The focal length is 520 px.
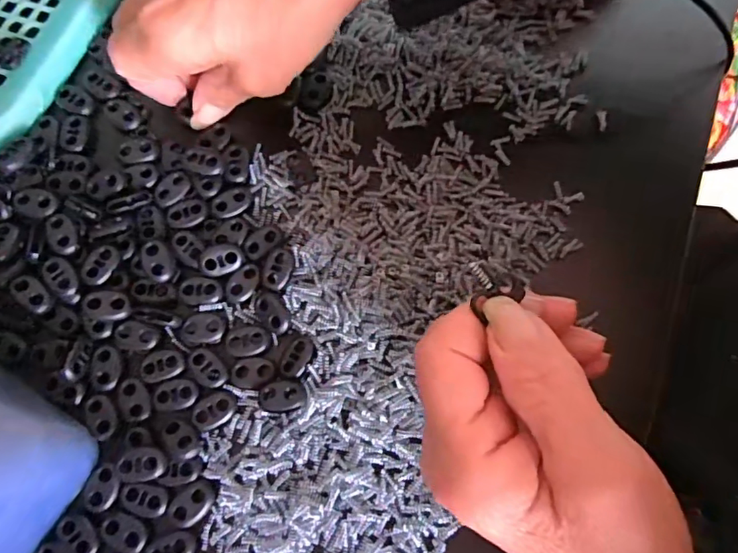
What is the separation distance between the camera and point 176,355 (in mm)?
248

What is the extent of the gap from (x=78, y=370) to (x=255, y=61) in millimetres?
160

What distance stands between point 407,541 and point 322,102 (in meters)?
0.224

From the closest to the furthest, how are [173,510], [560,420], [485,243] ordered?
[560,420] → [173,510] → [485,243]

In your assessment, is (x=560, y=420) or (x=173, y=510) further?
(x=173, y=510)

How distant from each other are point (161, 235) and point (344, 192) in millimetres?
95

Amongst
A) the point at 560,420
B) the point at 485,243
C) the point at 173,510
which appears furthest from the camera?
the point at 485,243

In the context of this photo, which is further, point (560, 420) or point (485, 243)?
point (485, 243)

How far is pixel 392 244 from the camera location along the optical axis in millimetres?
260

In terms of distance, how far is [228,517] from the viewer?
23.1 cm

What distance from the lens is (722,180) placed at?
627mm

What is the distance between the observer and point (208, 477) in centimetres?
23.4

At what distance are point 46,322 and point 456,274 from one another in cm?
20.1

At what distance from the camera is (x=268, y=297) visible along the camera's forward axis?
0.251 m

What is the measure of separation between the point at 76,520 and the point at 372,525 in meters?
0.130

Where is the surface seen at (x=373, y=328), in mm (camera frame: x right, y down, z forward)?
(2, 25, 251)

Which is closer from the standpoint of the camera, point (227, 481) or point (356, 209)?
point (227, 481)

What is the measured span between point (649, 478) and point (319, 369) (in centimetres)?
14.4

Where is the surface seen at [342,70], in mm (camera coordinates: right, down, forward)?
(-15, -115, 290)

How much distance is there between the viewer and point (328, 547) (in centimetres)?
22.8

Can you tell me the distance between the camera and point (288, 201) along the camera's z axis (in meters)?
0.271

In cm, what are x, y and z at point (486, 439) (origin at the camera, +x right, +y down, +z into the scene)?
(3.4, 4.7, 15.2)

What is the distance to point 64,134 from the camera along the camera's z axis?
276mm
